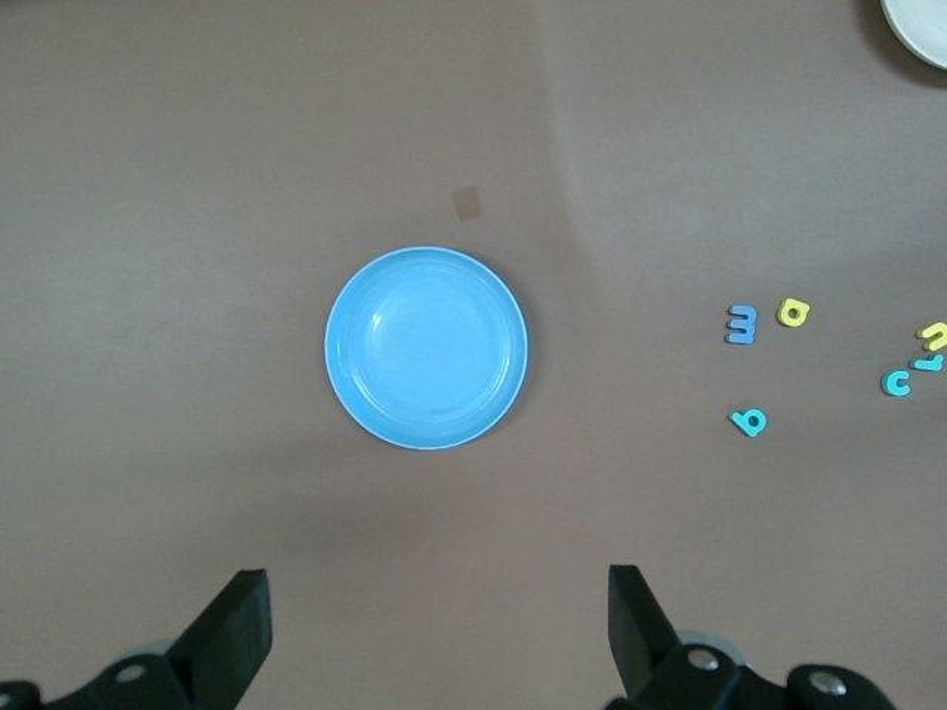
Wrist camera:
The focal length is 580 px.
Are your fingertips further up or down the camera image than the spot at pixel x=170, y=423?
Down
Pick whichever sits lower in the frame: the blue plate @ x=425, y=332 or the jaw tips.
The jaw tips
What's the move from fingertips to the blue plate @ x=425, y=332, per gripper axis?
Left 4.3 centimeters, up 5.5 centimeters, forward 41.3 centimeters
